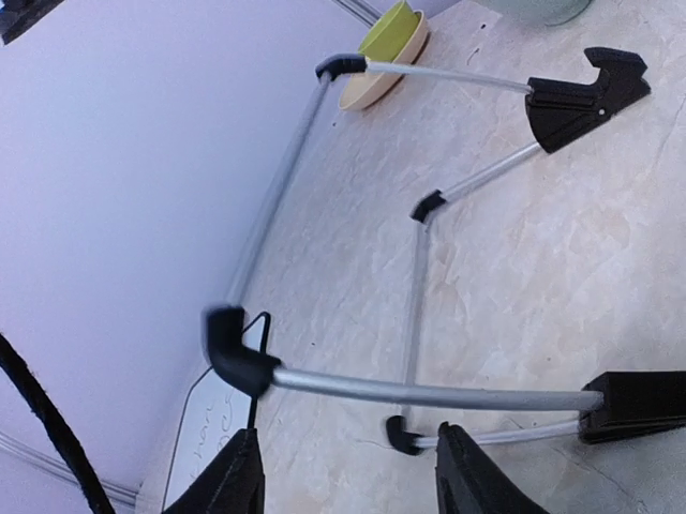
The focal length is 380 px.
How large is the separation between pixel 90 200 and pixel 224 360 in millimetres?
657

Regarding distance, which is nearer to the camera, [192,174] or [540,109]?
[540,109]

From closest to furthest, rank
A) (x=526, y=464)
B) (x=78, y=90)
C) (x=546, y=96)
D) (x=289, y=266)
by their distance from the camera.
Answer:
1. (x=526, y=464)
2. (x=546, y=96)
3. (x=289, y=266)
4. (x=78, y=90)

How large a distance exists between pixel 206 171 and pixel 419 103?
0.423 m

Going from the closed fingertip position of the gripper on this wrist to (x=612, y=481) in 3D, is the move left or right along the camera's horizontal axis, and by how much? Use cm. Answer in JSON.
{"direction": "right", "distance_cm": 8.5}

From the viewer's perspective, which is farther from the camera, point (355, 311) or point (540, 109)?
point (355, 311)

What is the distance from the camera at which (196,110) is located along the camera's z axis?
61.3 cm

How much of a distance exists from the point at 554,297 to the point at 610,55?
122 millimetres

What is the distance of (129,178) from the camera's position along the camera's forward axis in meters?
0.590

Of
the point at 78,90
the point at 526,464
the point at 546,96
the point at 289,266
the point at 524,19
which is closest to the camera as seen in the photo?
the point at 526,464

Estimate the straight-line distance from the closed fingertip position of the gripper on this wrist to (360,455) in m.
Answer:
0.116

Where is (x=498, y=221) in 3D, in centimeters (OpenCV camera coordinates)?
(8.5, -2.0, 19.6)

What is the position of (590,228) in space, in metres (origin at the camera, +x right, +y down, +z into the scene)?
(0.108, -0.013, 0.142)

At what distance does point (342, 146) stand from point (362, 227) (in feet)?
0.764

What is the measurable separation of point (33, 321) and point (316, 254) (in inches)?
23.94

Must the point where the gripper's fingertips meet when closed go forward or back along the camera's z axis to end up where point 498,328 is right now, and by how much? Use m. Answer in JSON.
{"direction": "forward", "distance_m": 0.069}

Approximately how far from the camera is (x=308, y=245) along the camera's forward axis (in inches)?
17.37

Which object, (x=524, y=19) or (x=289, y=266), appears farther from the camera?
(x=289, y=266)

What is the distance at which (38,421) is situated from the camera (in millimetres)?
575

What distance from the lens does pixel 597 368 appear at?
0.367ft

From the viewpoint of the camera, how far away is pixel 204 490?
2.46 inches

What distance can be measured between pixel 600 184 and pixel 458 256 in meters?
0.092

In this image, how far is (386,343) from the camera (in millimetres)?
229

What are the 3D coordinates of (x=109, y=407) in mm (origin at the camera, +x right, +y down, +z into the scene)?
(-482, 309, 635)

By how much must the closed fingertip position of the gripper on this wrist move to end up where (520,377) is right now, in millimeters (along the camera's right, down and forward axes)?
(71, -1, 45)

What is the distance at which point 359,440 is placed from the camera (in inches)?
7.92

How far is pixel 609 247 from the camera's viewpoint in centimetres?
12.9
